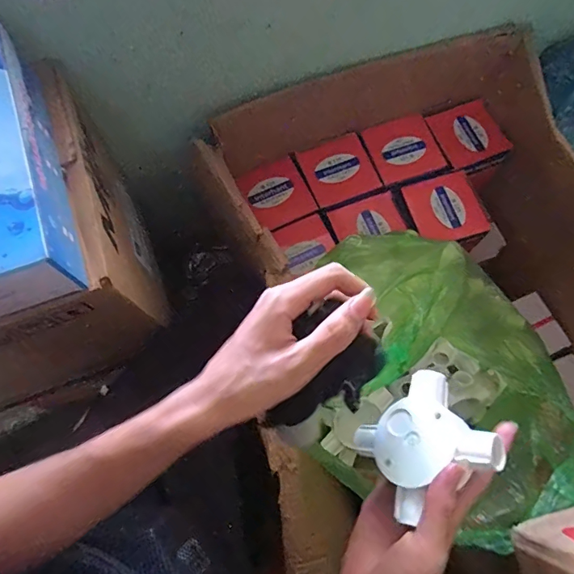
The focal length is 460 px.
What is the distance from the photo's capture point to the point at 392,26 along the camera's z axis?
655 millimetres

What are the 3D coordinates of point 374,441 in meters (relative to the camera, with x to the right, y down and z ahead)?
(0.068, 0.120, 0.357)

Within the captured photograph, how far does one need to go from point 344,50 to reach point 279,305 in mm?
529

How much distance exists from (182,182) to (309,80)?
0.24 m

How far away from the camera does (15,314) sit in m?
0.43

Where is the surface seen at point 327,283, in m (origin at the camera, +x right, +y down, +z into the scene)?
(0.026, -0.002, 0.294)

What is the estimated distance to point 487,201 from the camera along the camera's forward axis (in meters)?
0.92

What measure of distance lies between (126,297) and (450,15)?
606 mm

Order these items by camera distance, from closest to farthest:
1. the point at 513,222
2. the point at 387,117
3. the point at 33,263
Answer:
the point at 33,263
the point at 387,117
the point at 513,222

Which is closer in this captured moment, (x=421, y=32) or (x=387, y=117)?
(x=421, y=32)

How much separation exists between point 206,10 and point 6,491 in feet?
1.72

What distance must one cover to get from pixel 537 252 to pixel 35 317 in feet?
2.85

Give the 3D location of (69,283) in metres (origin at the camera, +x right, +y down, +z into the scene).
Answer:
(-0.197, -0.003, 0.414)

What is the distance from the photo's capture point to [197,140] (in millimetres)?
666

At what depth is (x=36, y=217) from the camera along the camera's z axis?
379 mm

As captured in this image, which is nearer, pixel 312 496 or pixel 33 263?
pixel 33 263

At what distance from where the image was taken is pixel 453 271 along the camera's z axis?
0.59 m

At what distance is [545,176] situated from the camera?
2.791 ft

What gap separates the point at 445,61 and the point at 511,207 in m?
0.32

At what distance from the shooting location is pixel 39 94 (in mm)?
499

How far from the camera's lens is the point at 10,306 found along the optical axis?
0.42 metres

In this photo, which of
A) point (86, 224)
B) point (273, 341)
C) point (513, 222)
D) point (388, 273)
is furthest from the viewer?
point (513, 222)

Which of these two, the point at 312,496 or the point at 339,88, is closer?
the point at 312,496
